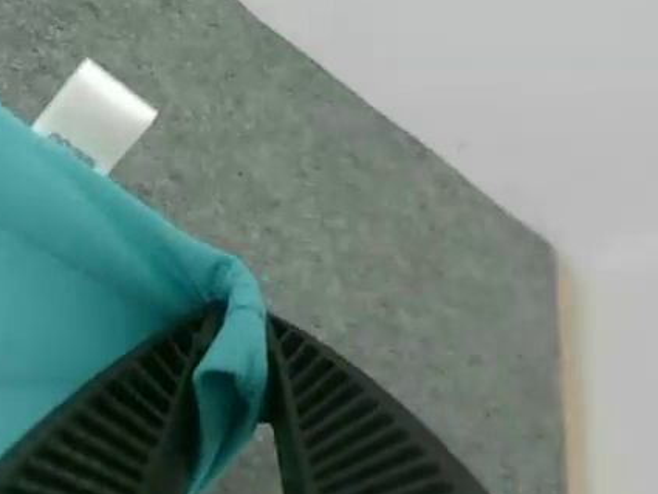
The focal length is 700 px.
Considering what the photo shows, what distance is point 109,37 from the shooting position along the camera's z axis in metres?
0.41

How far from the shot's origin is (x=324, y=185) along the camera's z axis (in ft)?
1.62

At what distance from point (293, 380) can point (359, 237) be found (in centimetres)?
39.2

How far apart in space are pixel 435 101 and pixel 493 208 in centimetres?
11.4

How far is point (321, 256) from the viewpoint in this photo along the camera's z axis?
0.47m

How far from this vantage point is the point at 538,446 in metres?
0.54

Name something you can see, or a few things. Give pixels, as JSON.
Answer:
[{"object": "little white tag", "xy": [93, 118]}]

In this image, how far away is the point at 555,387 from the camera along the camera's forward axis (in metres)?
0.59

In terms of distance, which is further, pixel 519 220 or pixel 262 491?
pixel 519 220

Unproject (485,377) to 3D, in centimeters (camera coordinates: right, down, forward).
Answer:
(11.5, 9.6, 53.2)

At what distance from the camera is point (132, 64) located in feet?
1.37

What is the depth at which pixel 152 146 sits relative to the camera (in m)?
0.41

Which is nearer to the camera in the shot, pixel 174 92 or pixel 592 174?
pixel 174 92

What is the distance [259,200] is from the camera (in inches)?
17.59

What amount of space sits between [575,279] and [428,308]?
0.686ft

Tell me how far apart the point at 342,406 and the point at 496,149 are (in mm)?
532

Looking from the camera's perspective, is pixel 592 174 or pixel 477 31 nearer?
pixel 477 31

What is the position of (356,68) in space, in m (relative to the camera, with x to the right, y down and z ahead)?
(0.022, -0.142, 0.553)
